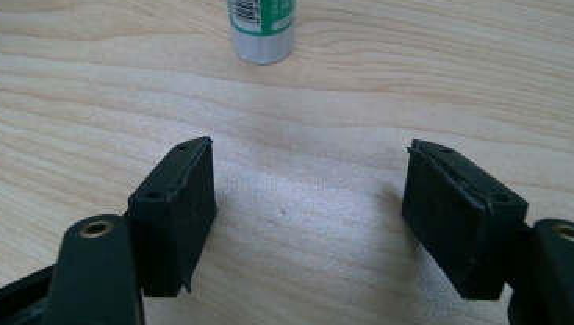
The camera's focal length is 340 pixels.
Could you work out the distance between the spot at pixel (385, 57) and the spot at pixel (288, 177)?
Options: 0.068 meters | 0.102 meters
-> 0.068 meters
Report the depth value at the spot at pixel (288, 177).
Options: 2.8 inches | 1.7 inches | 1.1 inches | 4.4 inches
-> 4.4 inches
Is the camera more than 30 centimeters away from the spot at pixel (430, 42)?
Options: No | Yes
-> No
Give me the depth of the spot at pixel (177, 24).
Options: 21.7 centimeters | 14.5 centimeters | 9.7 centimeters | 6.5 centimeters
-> 14.5 centimeters
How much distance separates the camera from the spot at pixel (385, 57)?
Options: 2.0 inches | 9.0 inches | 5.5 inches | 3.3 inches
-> 5.5 inches
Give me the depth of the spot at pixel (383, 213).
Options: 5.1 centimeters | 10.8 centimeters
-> 10.8 centimeters
